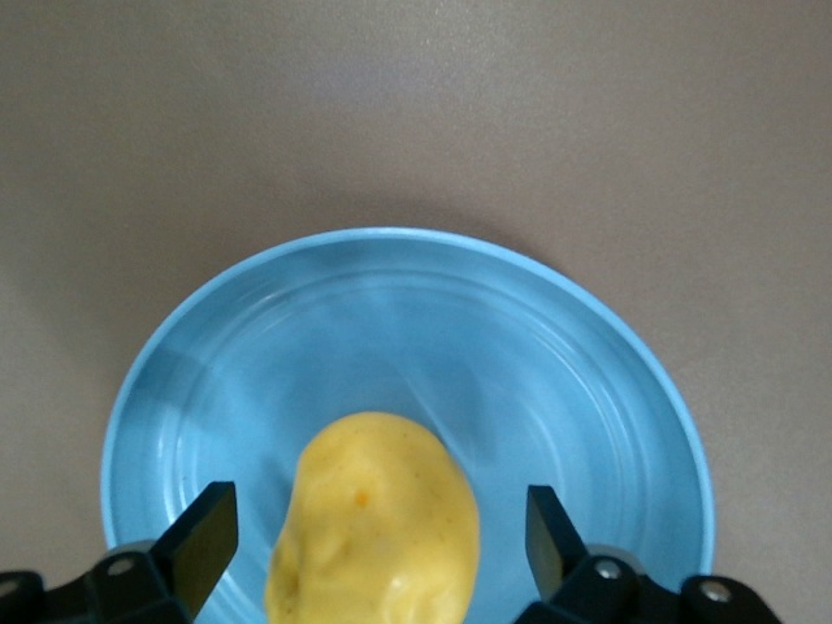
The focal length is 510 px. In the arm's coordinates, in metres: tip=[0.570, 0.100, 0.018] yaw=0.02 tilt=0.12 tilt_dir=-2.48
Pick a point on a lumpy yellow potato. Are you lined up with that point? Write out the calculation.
Lumpy yellow potato: pixel (377, 546)
Going straight down, the gripper lands at: (386, 497)
Error right in the image ≈ 0.003 m
Error up in the image ≈ 0.006 m (measured in the arm's xy plane; from this camera angle, the point appears below the landing spot)
Image right, in the arm's axes = (cos(yaw), sin(yaw)) = (cos(0.02), sin(0.02)) = (1.000, 0.020)
Image up, in the arm's axes = (-sin(yaw), cos(yaw)) = (-0.020, 1.000)
Move = error right × image right + error up × image up = 0.003 × (1.000, 0.020) + 0.006 × (-0.020, 1.000) = (0.003, 0.006) m
New position = tip + move = (0.570, 0.100) + (0.003, 0.006) = (0.573, 0.106) m
Distance to move = √(0.003² + 0.006²) = 0.007 m
Lined up (within 0.02 m)? 0.007 < 0.02, so yes
